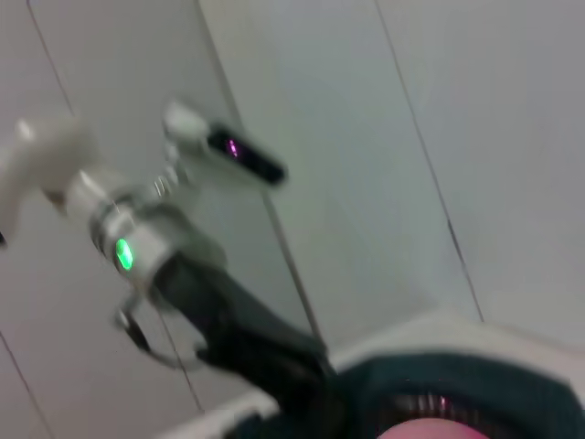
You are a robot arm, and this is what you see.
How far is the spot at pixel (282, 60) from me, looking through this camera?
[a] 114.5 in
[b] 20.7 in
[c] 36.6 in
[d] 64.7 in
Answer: c
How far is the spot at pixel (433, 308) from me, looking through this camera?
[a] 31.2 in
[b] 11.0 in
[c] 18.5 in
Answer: a
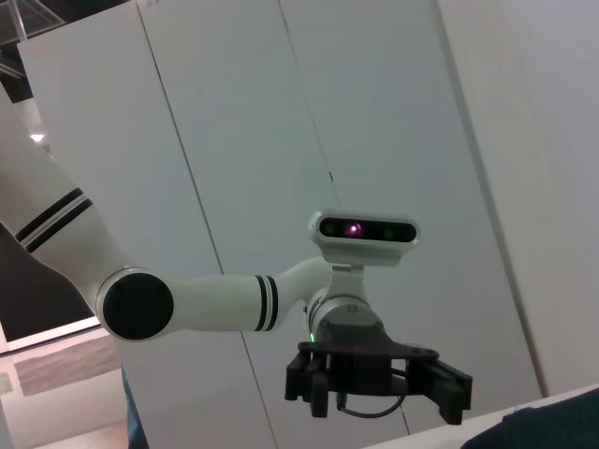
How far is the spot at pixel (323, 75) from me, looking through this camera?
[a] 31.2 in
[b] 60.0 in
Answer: b
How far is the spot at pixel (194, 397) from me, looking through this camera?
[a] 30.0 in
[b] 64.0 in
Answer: b
